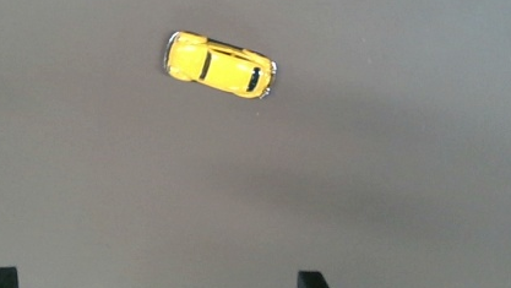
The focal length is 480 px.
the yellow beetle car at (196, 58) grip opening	4.8 cm.
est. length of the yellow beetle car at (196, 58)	11.3 cm.
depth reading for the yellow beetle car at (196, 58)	46.7 cm.
